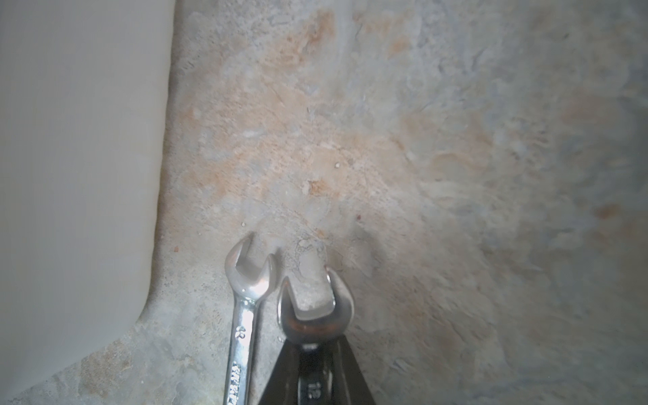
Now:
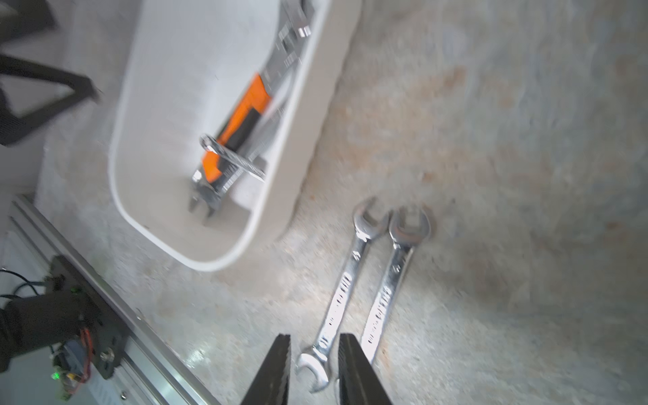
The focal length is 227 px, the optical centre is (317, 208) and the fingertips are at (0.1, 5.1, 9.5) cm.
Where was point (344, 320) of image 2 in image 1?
out of view
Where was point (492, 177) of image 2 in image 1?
[405, 168]
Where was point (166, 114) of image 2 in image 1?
out of view
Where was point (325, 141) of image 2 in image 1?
[176, 163]
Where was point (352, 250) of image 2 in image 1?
[236, 324]
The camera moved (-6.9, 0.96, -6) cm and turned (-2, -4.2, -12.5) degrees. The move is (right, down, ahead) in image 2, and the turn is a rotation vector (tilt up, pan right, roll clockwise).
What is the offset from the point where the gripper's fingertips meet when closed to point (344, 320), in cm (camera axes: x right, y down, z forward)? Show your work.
In image 1: out of view, so can't triangulate
Depth ~ 18.2 cm
Right of the camera ~ 2.2 cm
Down from the camera ~ 8.3 cm
From the fingertips = (right, down, depth) - fingertips = (2.2, 8.3, 18.2) - (0.1, 5.1, 9.5) = (2.1, 3.2, 8.7) cm
Between the fingers? no
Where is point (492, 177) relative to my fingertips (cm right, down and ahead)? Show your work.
In image 1: (405, 168)
Lens distortion: small
With the camera's turn undone = (405, 168) rotated by (2, 4.2, 12.5) degrees = (433, 181)
Shift in x = 433 - 492 = -59 px
Pixels from centre = 433 - 317 = 116 px
Depth = (focal length * move right - pixels from centre * move ahead) / shift = (227 * (-6.9) - 116 * (-6)) / (-59) = (-1566.3 - (-696)) / (-59) = -870.3 / (-59) = 14.8 cm
Right of the camera ~ 11.5 cm
Down from the camera ~ -1.9 cm
From the fingertips = (right, down, depth) - fingertips = (11.5, -1.9, 14.8) - (0.1, 5.1, 9.5) = (11.4, -7.0, 5.3) cm
Between the fingers? no
